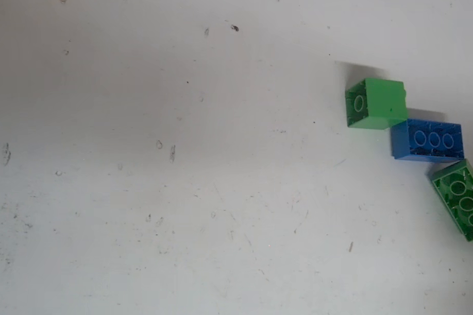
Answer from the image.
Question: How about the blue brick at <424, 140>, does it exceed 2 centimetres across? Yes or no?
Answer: Yes

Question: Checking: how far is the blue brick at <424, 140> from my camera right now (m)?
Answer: The depth of the blue brick at <424, 140> is 0.305 metres.

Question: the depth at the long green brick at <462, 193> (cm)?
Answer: The camera is separated from the long green brick at <462, 193> by 31.0 centimetres.

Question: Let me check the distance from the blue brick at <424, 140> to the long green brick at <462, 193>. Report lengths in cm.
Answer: The segment joining the blue brick at <424, 140> and the long green brick at <462, 193> has a length of 5.7 centimetres.

